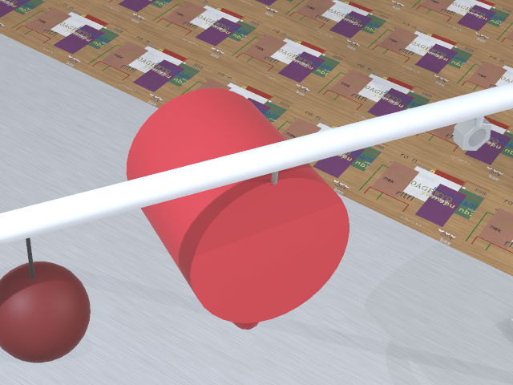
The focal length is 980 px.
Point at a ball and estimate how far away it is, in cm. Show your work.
Position in the image: (42, 312)
Endpoints: (45, 261), (45, 362)
Apparent span = 362 − 261 = 101 px
Real span ≈ 4.2 cm
Depth = focal length × real span ÷ apparent span = 980 × 4.2 ÷ 101 = 40.8 cm
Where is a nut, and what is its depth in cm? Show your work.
Position in the image: (471, 134)
Endpoints: (454, 134), (490, 134)
Apparent span = 490 − 454 = 36 px
Real span ≈ 1.8 cm
Depth = focal length × real span ÷ apparent span = 980 × 1.8 ÷ 36 = 49.0 cm
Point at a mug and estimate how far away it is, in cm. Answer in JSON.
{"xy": [242, 224], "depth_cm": 43.8}
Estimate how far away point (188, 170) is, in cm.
40.4
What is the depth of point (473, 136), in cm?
48.6
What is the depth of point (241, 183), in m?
0.435
